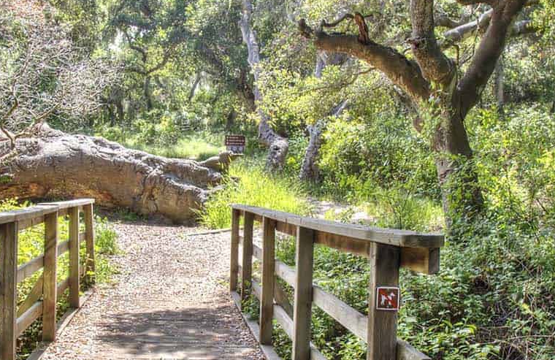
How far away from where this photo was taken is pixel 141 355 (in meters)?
4.96

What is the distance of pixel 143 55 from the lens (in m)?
28.4

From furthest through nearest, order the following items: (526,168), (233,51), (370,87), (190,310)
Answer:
(233,51) > (370,87) > (526,168) > (190,310)

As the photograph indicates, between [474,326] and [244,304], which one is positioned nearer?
[474,326]

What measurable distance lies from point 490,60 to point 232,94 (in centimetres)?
1841

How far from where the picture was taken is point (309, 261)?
3.95m

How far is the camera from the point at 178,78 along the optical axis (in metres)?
31.7

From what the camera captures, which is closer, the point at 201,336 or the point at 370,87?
the point at 201,336

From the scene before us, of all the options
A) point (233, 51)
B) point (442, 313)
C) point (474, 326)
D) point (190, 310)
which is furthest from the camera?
point (233, 51)

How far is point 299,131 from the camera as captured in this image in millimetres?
22642

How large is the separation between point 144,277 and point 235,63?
1843 cm

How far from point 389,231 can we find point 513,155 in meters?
6.73

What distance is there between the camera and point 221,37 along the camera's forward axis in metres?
25.1

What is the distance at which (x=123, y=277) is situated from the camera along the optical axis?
839 centimetres

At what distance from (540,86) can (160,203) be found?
20.4 meters

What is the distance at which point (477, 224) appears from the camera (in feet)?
24.3

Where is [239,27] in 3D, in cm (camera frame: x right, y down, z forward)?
(-163, -633, 2483)

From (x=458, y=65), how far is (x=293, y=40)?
508cm

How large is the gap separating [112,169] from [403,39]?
685cm

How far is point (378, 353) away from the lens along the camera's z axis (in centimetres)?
269

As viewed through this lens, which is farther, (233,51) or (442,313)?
(233,51)

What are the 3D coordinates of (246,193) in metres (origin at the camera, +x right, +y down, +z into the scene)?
(-0.64, 0.26, 11.92)

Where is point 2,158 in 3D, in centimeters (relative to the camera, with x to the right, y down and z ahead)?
(-593, -46, 1241)
